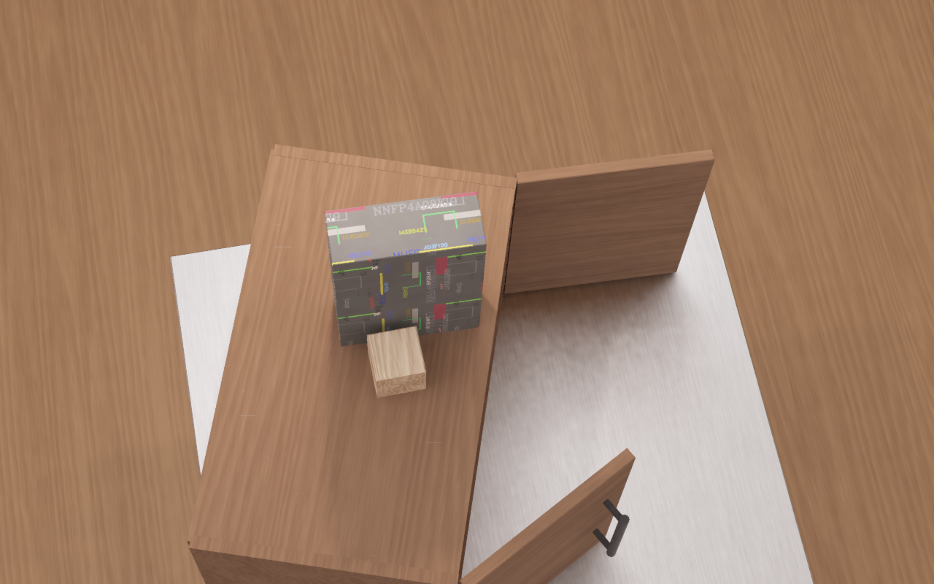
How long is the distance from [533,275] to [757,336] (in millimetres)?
976

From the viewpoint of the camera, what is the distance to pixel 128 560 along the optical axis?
2815 mm

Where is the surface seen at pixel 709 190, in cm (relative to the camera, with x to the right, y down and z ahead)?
(44.6, -18.6, 312.2)

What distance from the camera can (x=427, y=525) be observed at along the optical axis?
5.693 ft

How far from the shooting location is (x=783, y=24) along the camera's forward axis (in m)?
3.272

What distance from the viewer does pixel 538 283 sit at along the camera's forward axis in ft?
7.101

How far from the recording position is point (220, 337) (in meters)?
2.146

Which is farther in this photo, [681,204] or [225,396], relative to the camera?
[681,204]

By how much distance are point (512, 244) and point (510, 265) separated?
59 mm

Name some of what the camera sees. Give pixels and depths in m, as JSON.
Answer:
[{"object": "cube", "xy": [396, 361], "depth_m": 1.750}]

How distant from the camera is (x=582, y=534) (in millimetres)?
1924

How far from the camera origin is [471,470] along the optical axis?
5.776ft

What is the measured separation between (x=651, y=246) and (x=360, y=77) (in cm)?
122.0

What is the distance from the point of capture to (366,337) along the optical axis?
180.0 centimetres

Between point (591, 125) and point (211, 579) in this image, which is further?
point (591, 125)

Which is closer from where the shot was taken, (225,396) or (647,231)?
(225,396)

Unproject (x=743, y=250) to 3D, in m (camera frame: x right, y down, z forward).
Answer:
(0.502, -0.076, 3.076)

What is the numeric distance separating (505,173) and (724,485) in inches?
45.69
